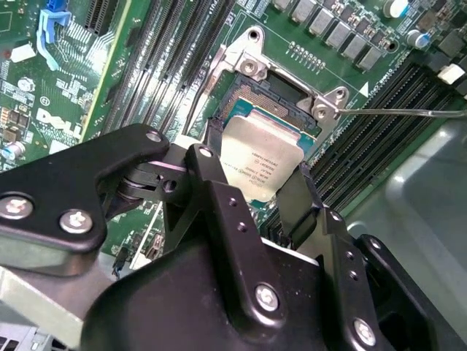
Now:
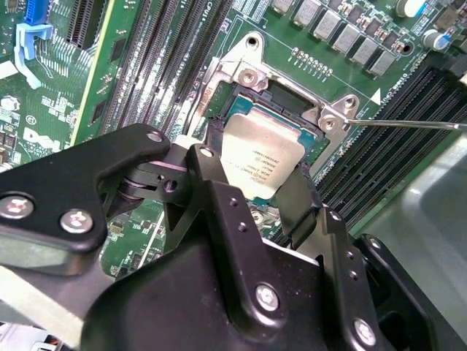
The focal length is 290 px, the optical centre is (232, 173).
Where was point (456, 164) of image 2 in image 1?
[435, 154]
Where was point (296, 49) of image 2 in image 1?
[293, 43]
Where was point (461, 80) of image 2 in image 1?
[439, 75]
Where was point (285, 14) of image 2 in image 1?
[284, 11]
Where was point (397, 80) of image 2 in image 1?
[383, 74]
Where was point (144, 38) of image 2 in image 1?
[155, 28]
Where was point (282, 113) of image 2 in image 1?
[279, 102]
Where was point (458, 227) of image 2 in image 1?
[434, 209]
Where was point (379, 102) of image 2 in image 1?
[367, 95]
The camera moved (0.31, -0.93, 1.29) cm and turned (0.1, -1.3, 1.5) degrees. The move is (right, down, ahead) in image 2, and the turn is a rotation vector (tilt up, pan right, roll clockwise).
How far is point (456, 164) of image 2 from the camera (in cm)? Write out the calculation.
Same point in image 1: (435, 154)
Lens distortion: small
Without the rotation = (435, 154) rotated by (-0.1, 1.3, -1.5) degrees = (444, 149)
Shift in y = 149 - 164 = -15 px
Pixels from centre = 149 - 173 = -24 px
Depth = (focal length * move down - pixels from centre * move ahead) / shift = (290 * (-0.93) - (-24) * 1.29) / (-15) = (-269.7 - (-30.96)) / (-15) = -238.74 / (-15) = 15.9 cm
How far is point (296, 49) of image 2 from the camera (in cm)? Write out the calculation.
Same point in image 1: (293, 43)
Lens distortion: small
Without the rotation = (293, 43) rotated by (-0.1, 1.3, -1.5) degrees = (296, 41)
Shift in y = 41 - 49 = -8 px, too small to triangulate
Depth: about 12.9 cm
